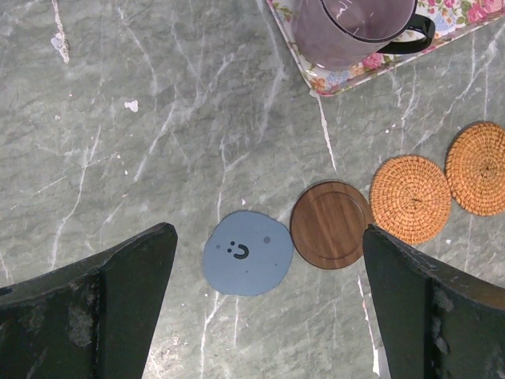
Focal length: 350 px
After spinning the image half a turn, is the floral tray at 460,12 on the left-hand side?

yes

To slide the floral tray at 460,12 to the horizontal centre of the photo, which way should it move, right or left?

left

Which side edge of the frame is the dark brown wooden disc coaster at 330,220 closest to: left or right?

right

